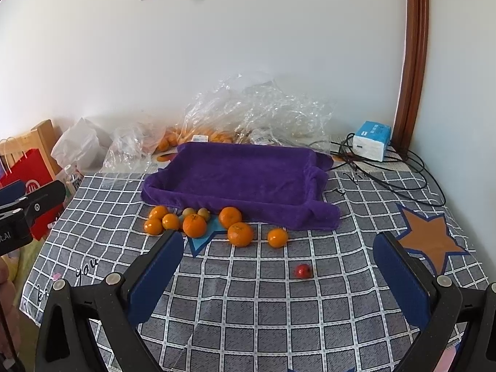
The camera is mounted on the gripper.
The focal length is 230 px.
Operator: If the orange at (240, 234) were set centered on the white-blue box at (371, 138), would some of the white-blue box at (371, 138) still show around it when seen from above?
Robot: yes
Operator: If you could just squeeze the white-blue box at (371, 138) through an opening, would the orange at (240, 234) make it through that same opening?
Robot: yes
